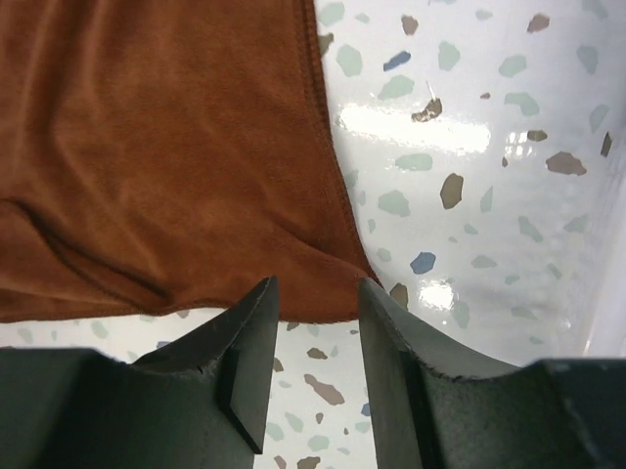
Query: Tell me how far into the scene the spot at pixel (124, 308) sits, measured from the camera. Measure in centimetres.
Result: 27.3
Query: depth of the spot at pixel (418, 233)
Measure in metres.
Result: 0.231
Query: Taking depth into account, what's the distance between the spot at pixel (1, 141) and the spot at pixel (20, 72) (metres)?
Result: 0.050
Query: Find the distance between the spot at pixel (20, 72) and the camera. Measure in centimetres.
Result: 25.6
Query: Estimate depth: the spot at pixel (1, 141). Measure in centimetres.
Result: 26.7
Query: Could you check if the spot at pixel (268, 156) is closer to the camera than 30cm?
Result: yes
